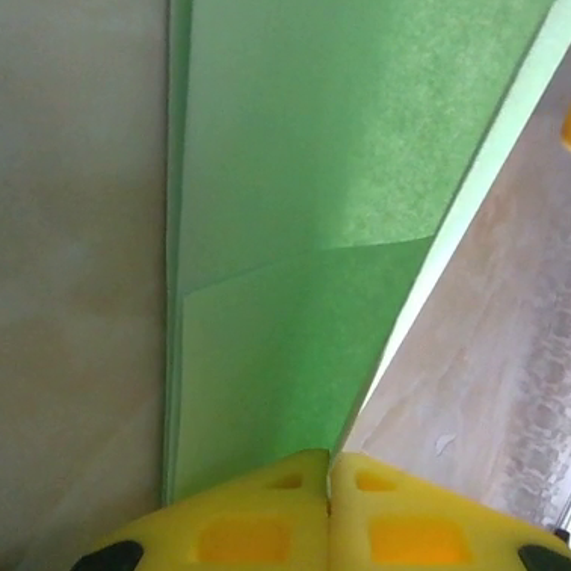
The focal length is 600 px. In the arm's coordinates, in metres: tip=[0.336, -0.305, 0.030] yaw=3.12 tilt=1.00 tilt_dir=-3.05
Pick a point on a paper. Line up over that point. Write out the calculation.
Paper: at (336, 92)
Spot straight below the gripper: (262, 451)
Offset right in the image ≈ 0.008 m
Offset up in the image ≈ 0.058 m
Image right, in the arm's axes = (cos(yaw), sin(yaw)) = (cos(3.12), sin(3.12)) = (-1.000, 0.022)
Image up, in the arm's axes = (-sin(yaw), cos(yaw)) = (-0.022, -1.000)
Move = offset right × image right + offset up × image up = 0.008 × (-1.000, 0.022) + 0.058 × (-0.022, -1.000) = (-0.009, -0.058) m
Goal = tip + move = (0.336, -0.305) + (-0.009, -0.058) = (0.327, -0.363) m
Length of the move = √((-0.009)² + (-0.058)²) = 0.059 m
Lined up already (within 0.02 m)? 0.059 ≥ 0.02, so no
